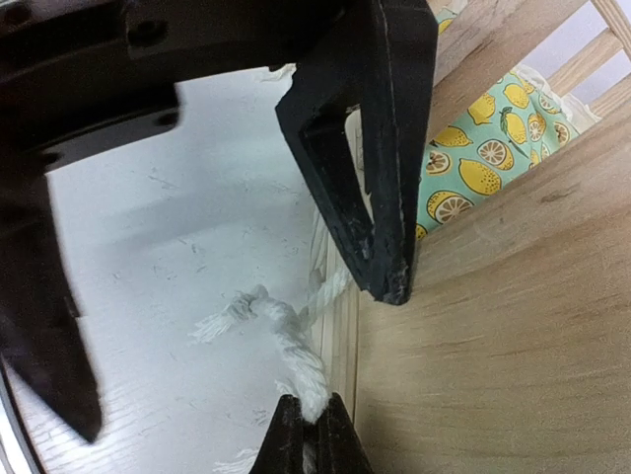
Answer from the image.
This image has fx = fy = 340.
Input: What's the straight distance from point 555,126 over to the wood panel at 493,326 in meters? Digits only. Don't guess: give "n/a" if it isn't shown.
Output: 0.226
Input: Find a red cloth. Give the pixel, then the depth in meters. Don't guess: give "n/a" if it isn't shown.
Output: n/a
